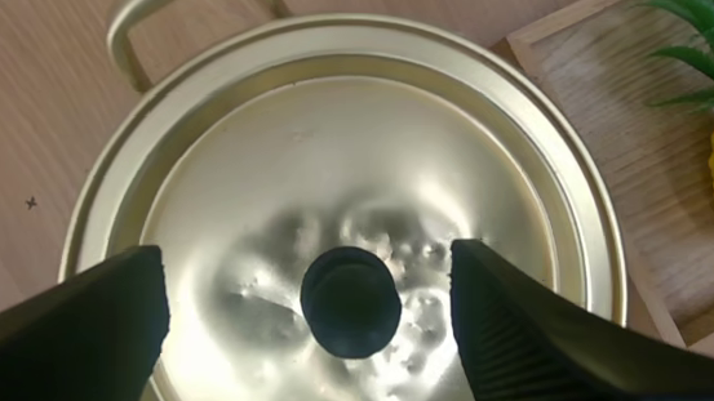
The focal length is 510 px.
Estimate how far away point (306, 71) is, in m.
0.158
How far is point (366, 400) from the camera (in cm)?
14.8
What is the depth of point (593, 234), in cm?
15.7
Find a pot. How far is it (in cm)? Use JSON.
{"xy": [375, 134], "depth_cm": 15.8}
